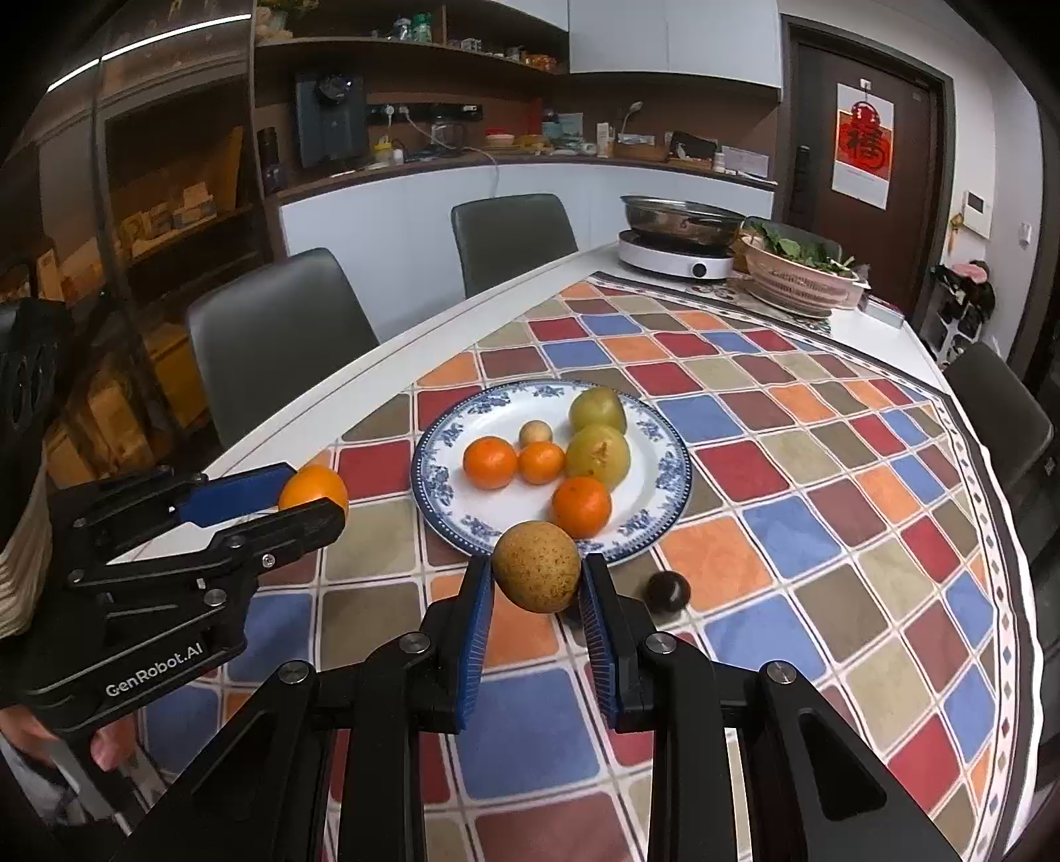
**how wide is the speckled brown pear, more than 0.56 in? Answer in JSON.**
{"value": true}

